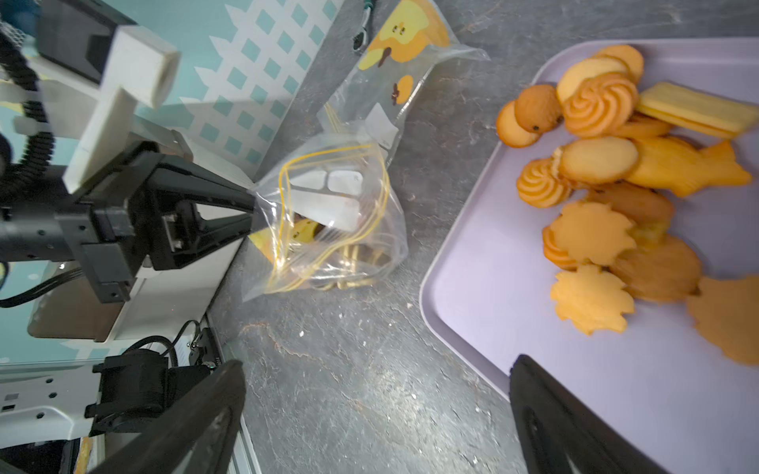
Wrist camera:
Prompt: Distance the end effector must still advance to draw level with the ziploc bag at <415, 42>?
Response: Approximately 28.0 cm

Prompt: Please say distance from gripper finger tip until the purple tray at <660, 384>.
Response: Approximately 19.1 cm

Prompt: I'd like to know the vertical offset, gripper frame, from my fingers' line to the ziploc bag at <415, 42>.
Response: 12.9 cm up

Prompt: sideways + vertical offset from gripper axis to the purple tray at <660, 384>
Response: 17.4 cm right, then 6.3 cm down

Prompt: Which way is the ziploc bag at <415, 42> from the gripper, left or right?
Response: Right

